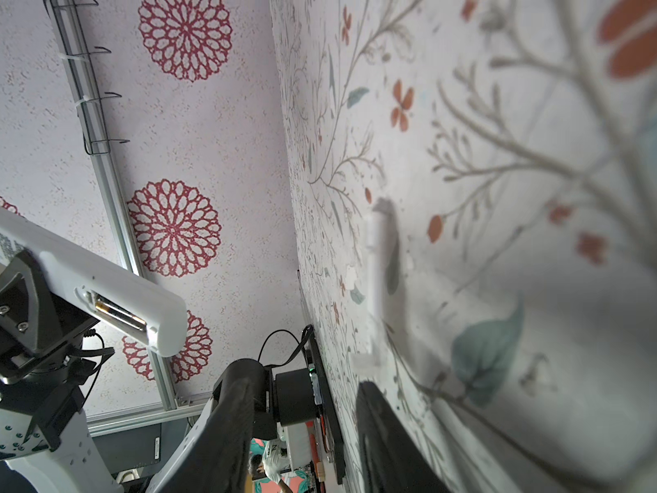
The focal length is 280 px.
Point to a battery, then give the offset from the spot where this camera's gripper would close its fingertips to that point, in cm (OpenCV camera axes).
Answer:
(121, 314), offset (-14.3, -0.1, 9.6)

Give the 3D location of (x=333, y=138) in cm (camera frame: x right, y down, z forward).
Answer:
(0.3, -6.1, 16.6)

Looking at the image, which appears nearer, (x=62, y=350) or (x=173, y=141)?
(x=62, y=350)

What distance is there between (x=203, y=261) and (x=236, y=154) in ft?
0.80

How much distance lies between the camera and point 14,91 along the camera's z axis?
1.506 feet

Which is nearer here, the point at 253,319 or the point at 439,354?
the point at 439,354

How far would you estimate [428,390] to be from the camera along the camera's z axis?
9.2 cm

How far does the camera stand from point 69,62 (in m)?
0.45

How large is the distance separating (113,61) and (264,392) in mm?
620

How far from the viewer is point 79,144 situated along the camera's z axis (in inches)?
19.84

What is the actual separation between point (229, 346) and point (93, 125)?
542 mm

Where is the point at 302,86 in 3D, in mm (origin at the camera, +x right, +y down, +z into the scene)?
(-24, -136, 245)

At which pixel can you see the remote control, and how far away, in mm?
(62, 260), 184 mm

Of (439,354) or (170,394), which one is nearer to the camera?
(439,354)

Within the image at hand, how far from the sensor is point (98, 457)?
0.36 m

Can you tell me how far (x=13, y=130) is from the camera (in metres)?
0.47

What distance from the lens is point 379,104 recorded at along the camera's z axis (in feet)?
0.32

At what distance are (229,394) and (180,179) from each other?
59.0 cm

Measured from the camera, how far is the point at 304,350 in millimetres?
462
